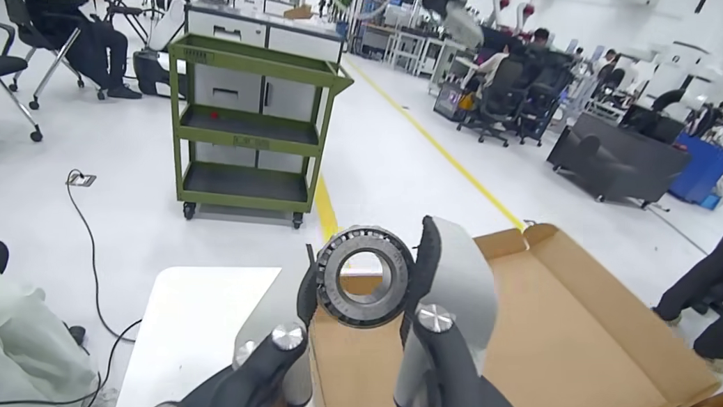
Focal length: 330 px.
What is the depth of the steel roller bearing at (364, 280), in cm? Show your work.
True size ≈ 3.6 cm
Opposite edges: (364, 226), (364, 327)
Apparent size = 327 - 226 = 101 px
Distance = focal length · true size / apparent size = 330 · 3.6 / 101 = 11.8 cm
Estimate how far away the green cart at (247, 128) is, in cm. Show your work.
True size ≈ 73.9 cm
Opposite edges: (233, 206), (263, 48)
Apparent size = √((263 - 233)² + (206 - 48)²) = 161 px
Distance = focal length · true size / apparent size = 330 · 73.9 / 161 = 151.5 cm
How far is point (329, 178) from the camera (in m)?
2.20
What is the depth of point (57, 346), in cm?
65.0
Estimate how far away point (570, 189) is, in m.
3.13
